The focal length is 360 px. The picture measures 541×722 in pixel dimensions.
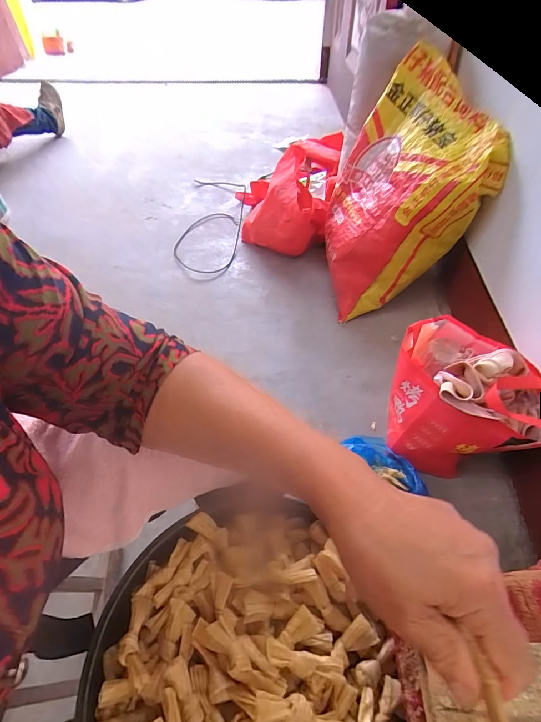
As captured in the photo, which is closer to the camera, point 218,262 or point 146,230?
point 218,262

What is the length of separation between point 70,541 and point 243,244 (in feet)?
3.722

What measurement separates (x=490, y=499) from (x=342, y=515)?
2.367ft

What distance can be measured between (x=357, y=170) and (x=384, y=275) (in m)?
0.336

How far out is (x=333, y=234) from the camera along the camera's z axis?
1.098 m

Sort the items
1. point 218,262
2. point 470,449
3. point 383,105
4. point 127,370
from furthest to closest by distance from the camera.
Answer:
1. point 218,262
2. point 383,105
3. point 470,449
4. point 127,370

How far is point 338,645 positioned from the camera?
0.327m

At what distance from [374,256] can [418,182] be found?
7.72 inches

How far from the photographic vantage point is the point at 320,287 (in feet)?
3.623

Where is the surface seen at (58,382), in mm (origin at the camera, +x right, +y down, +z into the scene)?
(-133, 14, 225)

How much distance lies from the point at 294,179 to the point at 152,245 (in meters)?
0.593

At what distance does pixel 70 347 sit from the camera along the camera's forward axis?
0.721 ft

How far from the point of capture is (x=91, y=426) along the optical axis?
27.9cm

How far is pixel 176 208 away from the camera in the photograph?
1.473 meters

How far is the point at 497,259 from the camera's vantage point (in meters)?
1.005

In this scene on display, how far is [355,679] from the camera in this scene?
0.314 meters

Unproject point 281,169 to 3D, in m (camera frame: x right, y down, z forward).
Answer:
(0.035, -0.623, 1.184)

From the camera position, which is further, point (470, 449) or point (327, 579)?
point (470, 449)

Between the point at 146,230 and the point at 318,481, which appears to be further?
the point at 146,230

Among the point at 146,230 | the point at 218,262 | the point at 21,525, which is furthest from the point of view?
the point at 146,230

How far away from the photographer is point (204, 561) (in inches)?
14.73

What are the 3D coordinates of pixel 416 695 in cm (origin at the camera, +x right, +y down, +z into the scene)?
(10.4, 23.6, 24.6)

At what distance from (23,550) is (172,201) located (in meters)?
1.547
